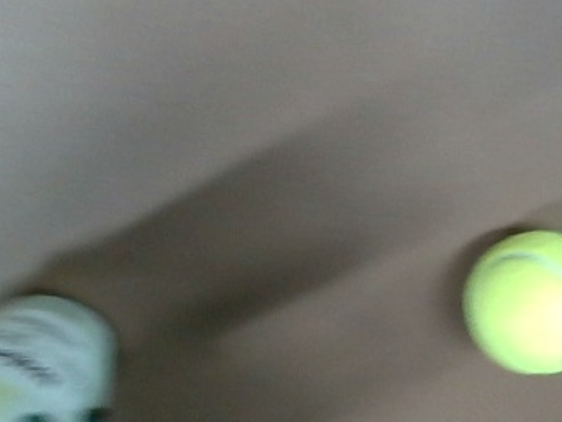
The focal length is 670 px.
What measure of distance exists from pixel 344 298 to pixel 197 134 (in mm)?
115

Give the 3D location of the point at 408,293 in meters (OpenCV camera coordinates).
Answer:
(0.068, 0.044, 0.352)

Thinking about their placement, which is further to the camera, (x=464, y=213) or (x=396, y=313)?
(x=396, y=313)

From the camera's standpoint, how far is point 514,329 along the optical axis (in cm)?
29.3

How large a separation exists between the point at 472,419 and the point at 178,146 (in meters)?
0.229

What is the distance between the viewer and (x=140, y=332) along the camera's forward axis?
14.58 inches

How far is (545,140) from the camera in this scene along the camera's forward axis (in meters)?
0.314

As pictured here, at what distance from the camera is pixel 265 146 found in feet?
1.064

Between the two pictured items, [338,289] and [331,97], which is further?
[338,289]

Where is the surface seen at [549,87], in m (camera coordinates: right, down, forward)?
(0.127, -0.059, 0.303)

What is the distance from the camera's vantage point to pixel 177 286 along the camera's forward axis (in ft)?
1.174

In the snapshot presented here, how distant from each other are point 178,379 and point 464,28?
0.240 metres

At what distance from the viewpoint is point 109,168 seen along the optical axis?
33.4 centimetres

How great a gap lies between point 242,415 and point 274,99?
0.186m

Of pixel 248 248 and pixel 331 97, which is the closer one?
pixel 331 97

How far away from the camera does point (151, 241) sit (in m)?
0.348

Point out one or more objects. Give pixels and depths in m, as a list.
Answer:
- yellow-green tennis ball (540, 303): 0.286 m

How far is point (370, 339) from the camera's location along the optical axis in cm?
36.5
